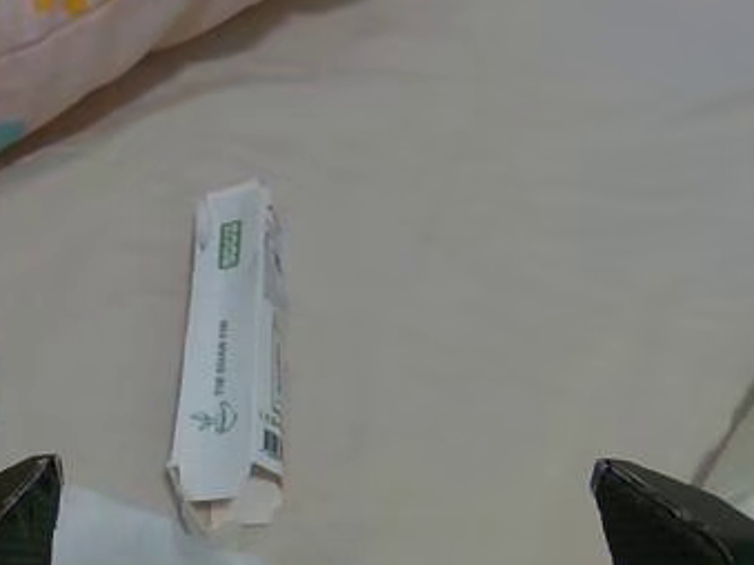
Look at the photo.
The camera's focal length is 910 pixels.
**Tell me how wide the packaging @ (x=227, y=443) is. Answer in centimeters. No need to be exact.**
around 4 centimeters

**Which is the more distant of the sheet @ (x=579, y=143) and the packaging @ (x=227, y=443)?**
the sheet

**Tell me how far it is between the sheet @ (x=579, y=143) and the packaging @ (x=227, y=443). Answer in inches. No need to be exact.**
around 10 inches

